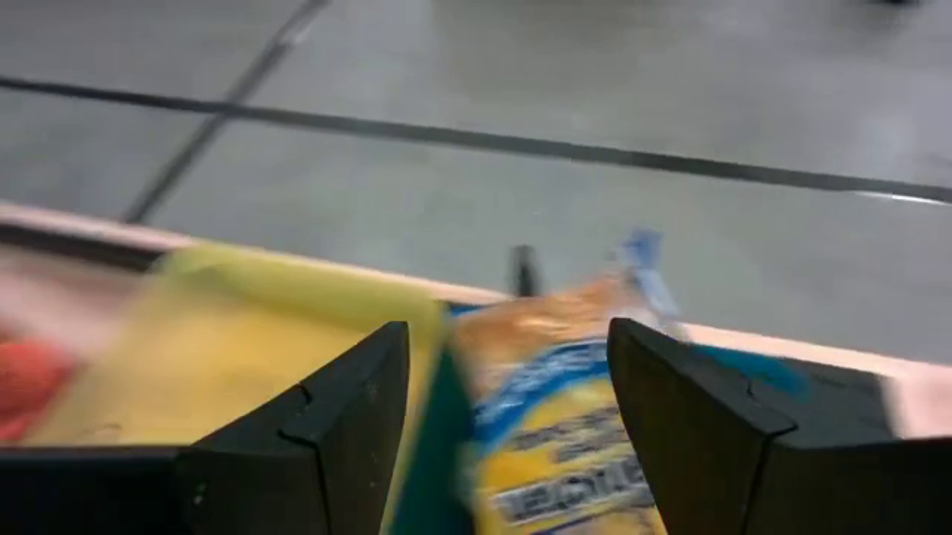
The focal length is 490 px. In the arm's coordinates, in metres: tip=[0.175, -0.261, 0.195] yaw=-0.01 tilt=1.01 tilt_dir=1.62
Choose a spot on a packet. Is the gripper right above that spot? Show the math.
Packet: pixel (557, 476)
Going straight down, the gripper lands at: (527, 479)
Gap right in the image: about 0.012 m
Gap up in the image: about 0.001 m
Image right, in the arm's axes = (cos(yaw), sin(yaw)) = (cos(-0.01), sin(-0.01)) = (1.000, -0.010)
Image up, in the arm's axes = (-sin(yaw), cos(yaw)) = (0.010, 1.000)
Move = gap right * image right + gap up * image up = 0.012 * (1.000, -0.010) + 0.001 * (0.010, 1.000) = (0.012, 0.001) m
Goal = tip + move = (0.175, -0.261) + (0.012, 0.001) = (0.187, -0.260) m
Distance to move = sqrt(0.012^2 + 0.001^2) = 0.012 m
Lined up (within 0.02 m)? 0.012 < 0.02, so yes
